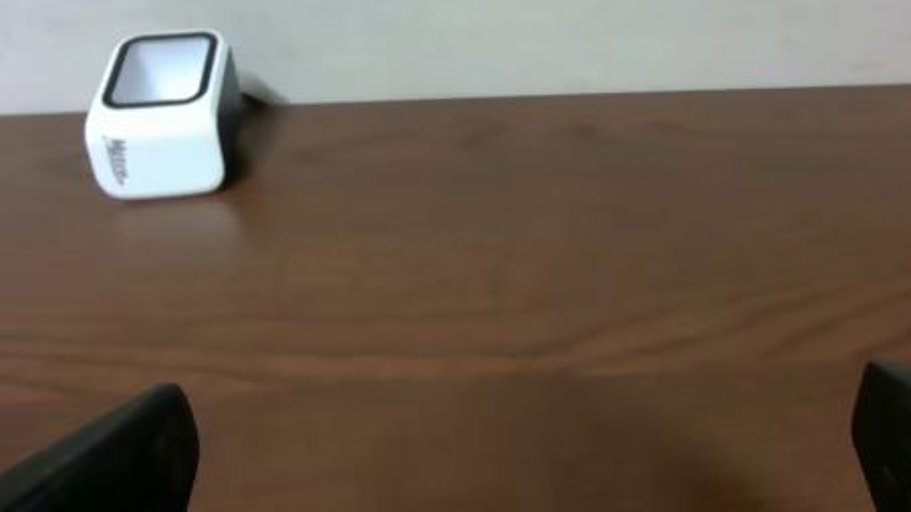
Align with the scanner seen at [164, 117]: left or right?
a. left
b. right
a
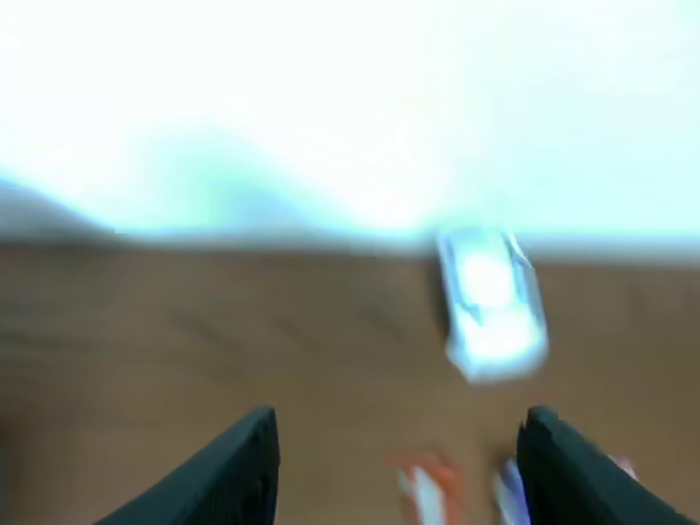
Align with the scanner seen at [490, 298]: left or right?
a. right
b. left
a
